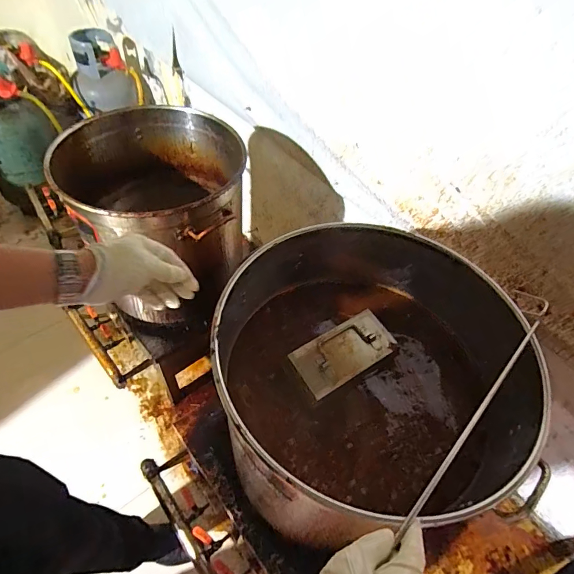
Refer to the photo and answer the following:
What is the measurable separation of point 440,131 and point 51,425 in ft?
5.160

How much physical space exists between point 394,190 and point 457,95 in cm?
26.1

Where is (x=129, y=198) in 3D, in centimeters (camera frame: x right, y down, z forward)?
(-51.0, -28.7, 125.1)

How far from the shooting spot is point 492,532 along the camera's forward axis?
131.0cm

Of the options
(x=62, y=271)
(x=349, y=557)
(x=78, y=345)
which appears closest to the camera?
(x=349, y=557)

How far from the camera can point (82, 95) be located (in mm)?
1839

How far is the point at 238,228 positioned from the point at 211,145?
0.270 metres

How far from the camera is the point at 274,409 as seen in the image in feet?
2.262

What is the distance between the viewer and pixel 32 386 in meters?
1.461

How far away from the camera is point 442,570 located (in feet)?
4.019

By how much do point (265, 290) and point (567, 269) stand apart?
25.55 inches

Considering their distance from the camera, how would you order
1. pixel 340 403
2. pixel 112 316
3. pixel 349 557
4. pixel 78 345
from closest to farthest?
pixel 349 557, pixel 340 403, pixel 112 316, pixel 78 345

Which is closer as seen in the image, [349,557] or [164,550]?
[349,557]

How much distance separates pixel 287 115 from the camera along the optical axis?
123.8cm

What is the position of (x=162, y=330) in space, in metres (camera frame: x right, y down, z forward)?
(-0.369, 0.128, 1.145)

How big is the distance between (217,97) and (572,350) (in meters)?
1.540

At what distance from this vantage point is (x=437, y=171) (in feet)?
3.106

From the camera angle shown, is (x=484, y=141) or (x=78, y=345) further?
(x=78, y=345)

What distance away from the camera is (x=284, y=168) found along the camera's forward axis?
1.449 m

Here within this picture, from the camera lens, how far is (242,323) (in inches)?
30.29

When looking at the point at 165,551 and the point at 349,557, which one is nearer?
the point at 349,557

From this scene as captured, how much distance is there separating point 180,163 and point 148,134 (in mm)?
125

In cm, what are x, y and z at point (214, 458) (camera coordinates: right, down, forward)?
(-18.3, 43.3, 97.7)
